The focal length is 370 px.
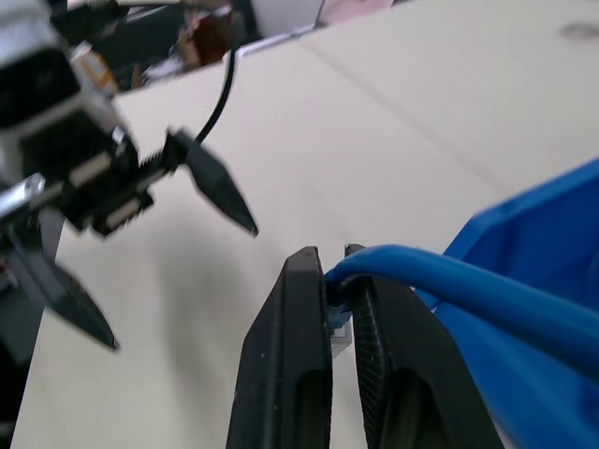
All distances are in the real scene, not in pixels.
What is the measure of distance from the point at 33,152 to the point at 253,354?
0.478ft

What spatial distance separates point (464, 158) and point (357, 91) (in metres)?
0.198

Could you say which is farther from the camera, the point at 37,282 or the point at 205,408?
the point at 205,408

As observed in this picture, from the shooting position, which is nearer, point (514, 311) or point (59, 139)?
point (514, 311)

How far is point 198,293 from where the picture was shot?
0.938 feet

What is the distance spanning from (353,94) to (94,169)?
1.259 feet

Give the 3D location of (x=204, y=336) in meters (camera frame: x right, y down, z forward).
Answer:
(-0.063, 0.079, 0.259)

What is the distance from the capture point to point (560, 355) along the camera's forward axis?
4.8 centimetres

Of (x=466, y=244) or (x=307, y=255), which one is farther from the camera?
(x=466, y=244)

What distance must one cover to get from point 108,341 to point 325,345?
0.432ft

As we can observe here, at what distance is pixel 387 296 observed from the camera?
7.1 centimetres

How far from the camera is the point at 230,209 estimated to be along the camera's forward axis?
0.643ft

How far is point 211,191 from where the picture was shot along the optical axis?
197 mm

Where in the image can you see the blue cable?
(448,282)

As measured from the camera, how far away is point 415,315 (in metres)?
0.068

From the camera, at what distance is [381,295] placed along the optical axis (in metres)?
0.071

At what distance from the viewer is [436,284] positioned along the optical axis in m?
0.058

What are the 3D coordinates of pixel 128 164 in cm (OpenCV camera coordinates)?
(-8.6, -3.1, 19.1)
